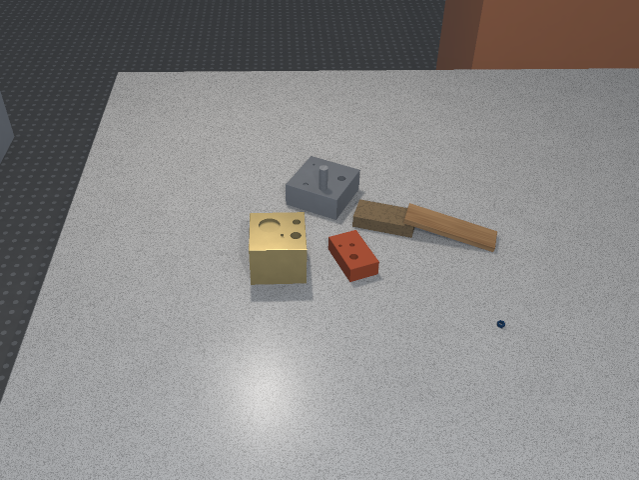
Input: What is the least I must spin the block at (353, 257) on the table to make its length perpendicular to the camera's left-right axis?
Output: 24°
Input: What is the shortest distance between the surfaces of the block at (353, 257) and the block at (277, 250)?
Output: 0.036 m
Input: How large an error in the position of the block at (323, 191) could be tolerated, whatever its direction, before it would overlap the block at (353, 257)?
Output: 0.060 m
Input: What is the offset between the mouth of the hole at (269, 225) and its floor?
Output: 0.005 m
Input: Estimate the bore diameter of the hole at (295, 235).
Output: 0.016 m
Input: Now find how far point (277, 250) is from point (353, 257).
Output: 0.125 m
